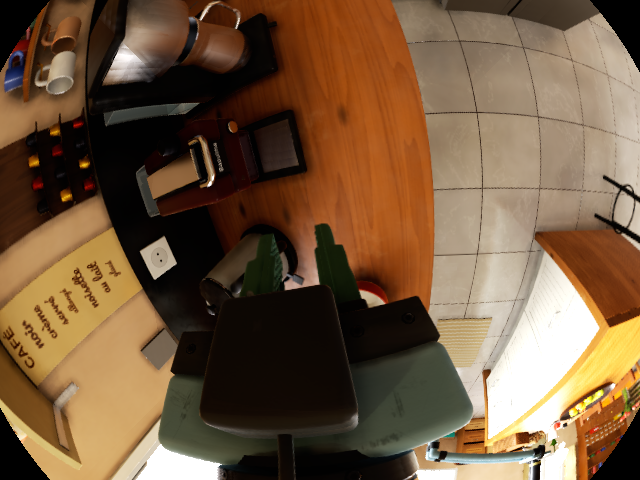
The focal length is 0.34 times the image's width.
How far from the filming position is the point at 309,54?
0.32 metres

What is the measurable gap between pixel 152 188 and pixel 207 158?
17.5 cm

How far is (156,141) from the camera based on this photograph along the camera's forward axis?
42.7cm

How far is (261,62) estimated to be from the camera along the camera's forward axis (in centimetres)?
33.3

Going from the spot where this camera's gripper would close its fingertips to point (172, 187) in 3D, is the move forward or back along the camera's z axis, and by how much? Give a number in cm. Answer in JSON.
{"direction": "forward", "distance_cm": 11.4}

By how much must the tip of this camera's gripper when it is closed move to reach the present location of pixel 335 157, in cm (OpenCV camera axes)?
(4.7, -16.9, 25.6)

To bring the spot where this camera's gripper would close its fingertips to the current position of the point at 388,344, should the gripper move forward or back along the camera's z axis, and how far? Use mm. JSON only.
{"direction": "back", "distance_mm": 99}

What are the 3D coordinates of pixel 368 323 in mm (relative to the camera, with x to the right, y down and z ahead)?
(16, 27, 67)

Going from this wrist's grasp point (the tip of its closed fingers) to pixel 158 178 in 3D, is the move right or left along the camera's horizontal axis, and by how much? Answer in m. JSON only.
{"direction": "left", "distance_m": 0.247}

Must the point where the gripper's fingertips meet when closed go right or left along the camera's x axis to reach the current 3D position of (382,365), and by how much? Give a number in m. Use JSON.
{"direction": "right", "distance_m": 0.034}

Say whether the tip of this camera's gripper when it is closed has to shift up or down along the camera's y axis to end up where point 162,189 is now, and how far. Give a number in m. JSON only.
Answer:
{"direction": "up", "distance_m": 0.086}

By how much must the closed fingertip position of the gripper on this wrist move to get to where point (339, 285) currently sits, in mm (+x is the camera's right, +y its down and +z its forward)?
(25, 17, -61)

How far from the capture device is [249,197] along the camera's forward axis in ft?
1.76

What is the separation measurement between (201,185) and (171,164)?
2.96 inches

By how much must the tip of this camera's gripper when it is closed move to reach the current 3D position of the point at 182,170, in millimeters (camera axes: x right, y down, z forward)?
(-173, -99, 90)

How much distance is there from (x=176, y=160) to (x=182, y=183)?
3.5cm

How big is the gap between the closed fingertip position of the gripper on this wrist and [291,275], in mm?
405

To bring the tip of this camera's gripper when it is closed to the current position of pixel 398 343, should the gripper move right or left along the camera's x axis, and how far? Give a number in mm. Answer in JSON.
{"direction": "right", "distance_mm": 40}

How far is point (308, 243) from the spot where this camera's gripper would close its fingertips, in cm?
37.7

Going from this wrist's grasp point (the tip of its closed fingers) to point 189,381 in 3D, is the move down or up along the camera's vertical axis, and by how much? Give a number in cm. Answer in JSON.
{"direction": "down", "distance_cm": 4.3}
